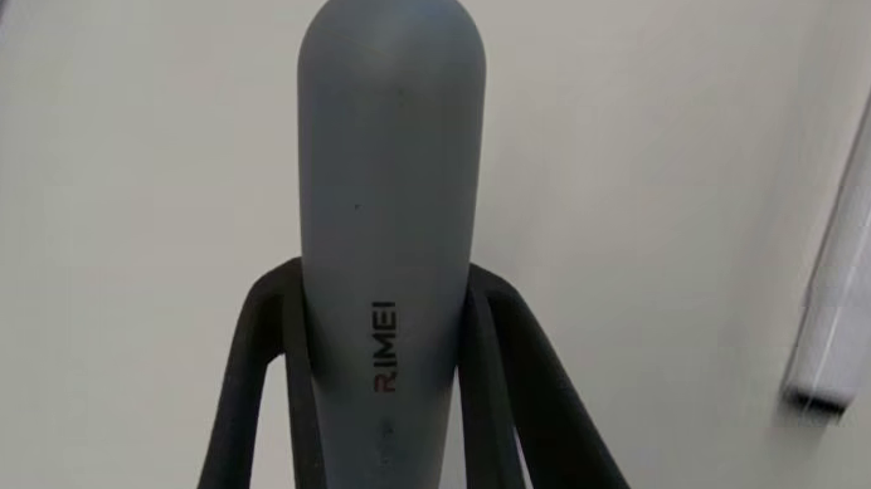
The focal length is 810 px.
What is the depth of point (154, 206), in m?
0.253
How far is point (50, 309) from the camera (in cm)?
26.1
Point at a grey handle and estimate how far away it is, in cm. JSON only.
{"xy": [390, 57], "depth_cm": 9.0}
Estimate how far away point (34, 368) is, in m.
0.262
